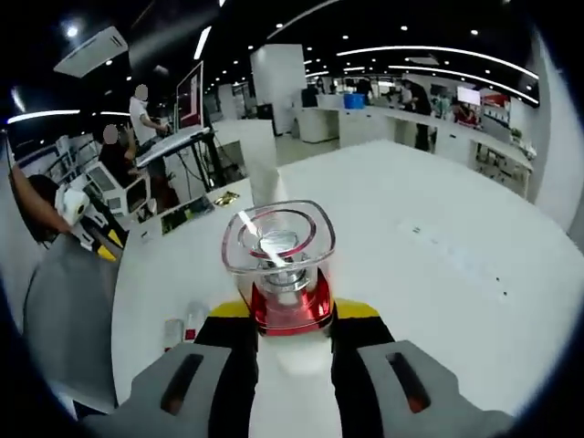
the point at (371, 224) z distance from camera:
35 cm
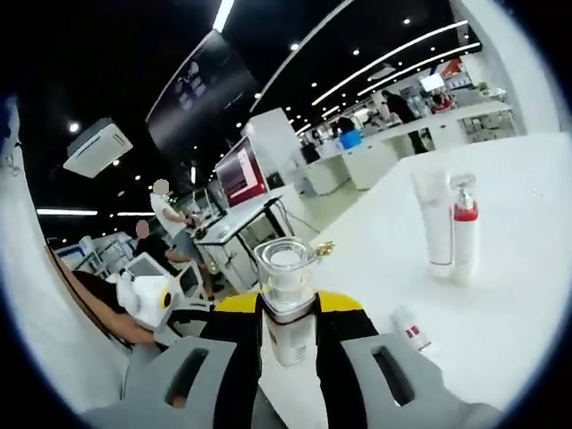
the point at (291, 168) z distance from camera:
443 cm
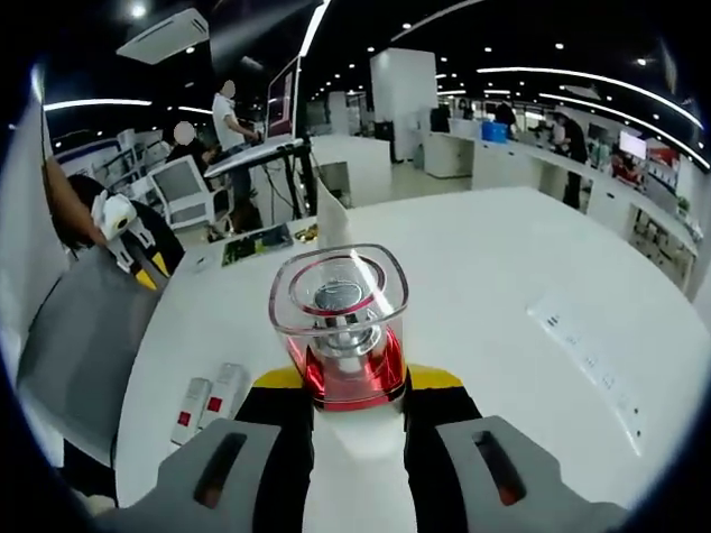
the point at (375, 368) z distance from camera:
8 cm
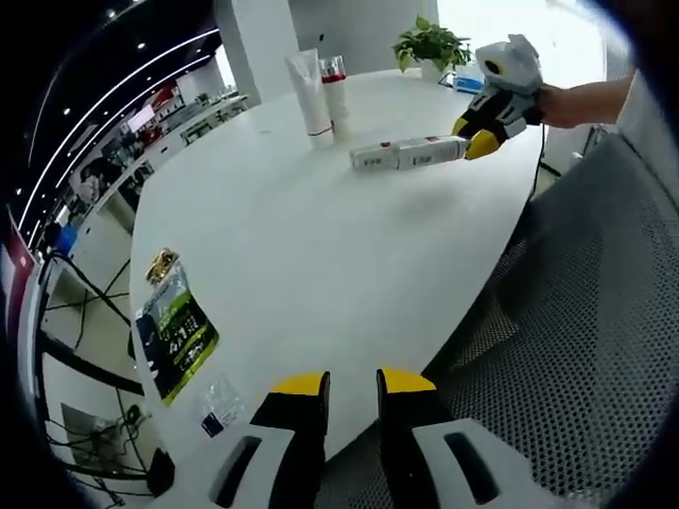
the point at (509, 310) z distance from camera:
15 cm
